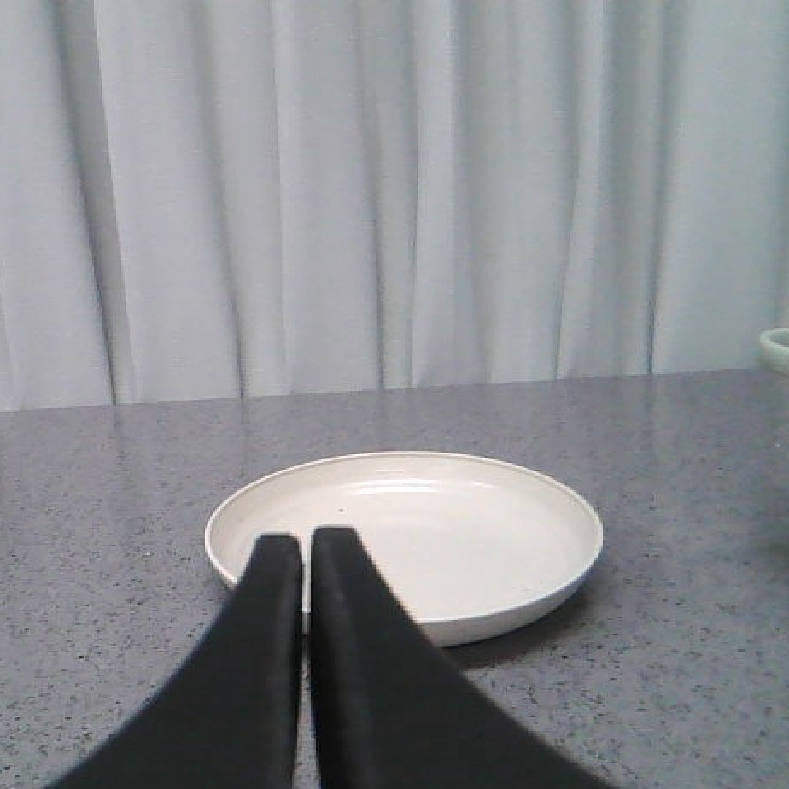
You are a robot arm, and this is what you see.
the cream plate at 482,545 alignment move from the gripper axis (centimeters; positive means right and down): (10, 17)
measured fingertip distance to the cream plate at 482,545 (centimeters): 34
